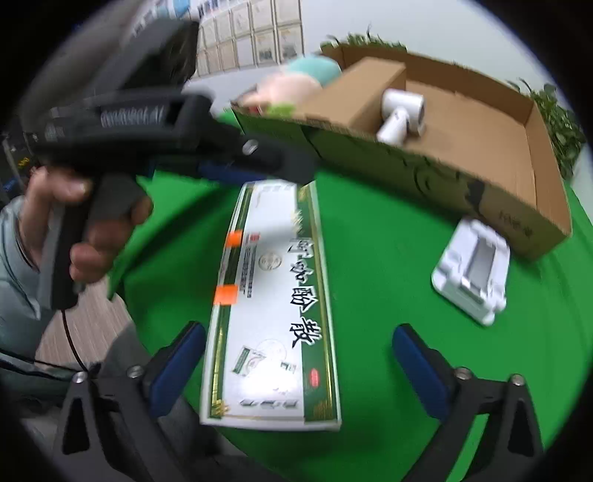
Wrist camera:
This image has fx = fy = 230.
Query: Looking at this photo, what's the depth of the white hair dryer?
Result: approx. 0.225 m
Query: What is the depth value of the point at [462, 129]?
Result: approx. 0.260 m
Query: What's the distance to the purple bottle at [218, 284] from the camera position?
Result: I don't see a purple bottle.
Query: What's the distance from my viewpoint to the low cardboard tray at [426, 174]?
Result: approx. 0.179 m
Query: How far is the point at [436, 393] from me, looking through this camera?
Result: approx. 0.064 m
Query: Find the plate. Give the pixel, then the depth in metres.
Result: I can't spot any plate.
Query: How far back from the lens is the white folding stand?
Result: approx. 0.128 m
